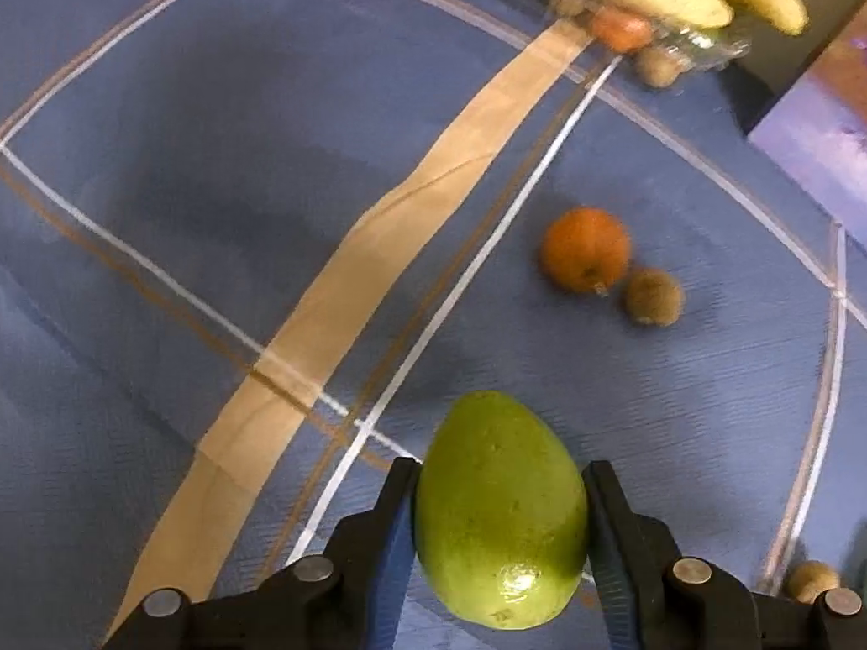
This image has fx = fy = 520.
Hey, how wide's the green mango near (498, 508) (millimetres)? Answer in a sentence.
Side to side, the width of the green mango near (498, 508) is about 33mm.
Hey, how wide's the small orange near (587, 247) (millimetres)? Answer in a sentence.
Side to side, the width of the small orange near (587, 247) is about 35mm.
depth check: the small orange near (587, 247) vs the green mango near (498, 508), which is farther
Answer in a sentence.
Between the small orange near (587, 247) and the green mango near (498, 508), the object deeper in the scene is the small orange.
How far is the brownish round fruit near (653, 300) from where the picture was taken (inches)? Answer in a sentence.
The estimated depth of the brownish round fruit near (653, 300) from the camera is 8.2in.
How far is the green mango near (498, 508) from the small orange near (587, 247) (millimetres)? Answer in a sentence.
In the real scene, the green mango near (498, 508) and the small orange near (587, 247) are separated by 126mm, point to point.
